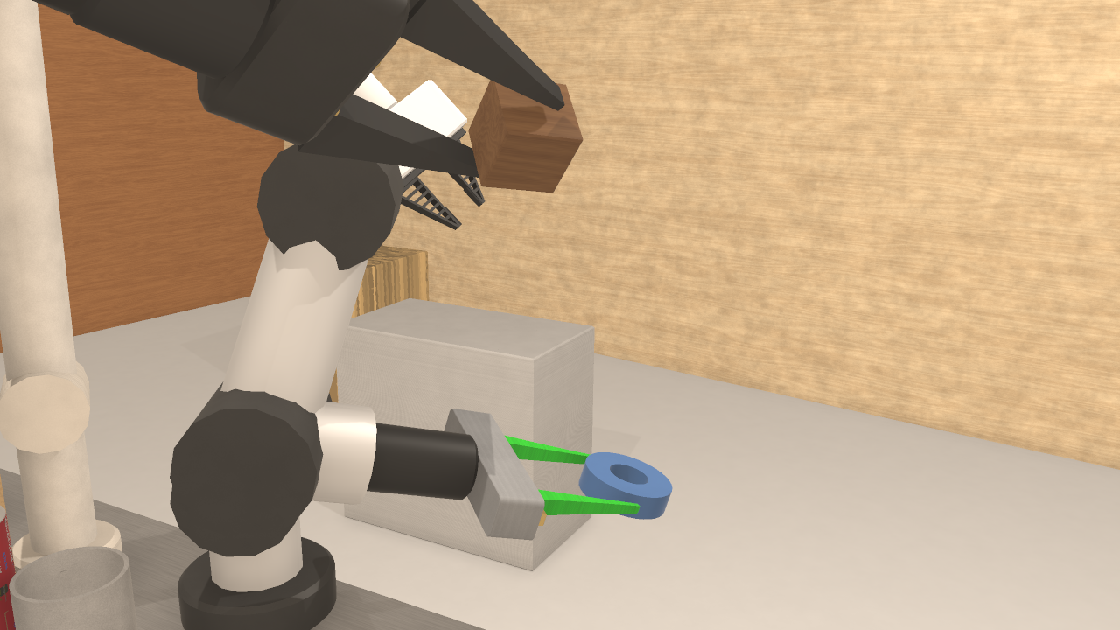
The mug located at (x=73, y=581) nearer to the lens than the spot at (x=443, y=254)? (Y/N) Answer: Y
The block located at (x=522, y=140) and the spot at (x=1059, y=436): which is further from the camera? Answer in a sentence. Answer: I think the spot at (x=1059, y=436).
So is the spot at (x=1027, y=351) further from the camera than 2 m, would you say? (Y/N) Answer: Y
What is the distance between the mug located at (x=73, y=581) and the block located at (x=522, y=140), measured point to point (m)? Answer in a sentence. Answer: My estimate is 0.45 m.
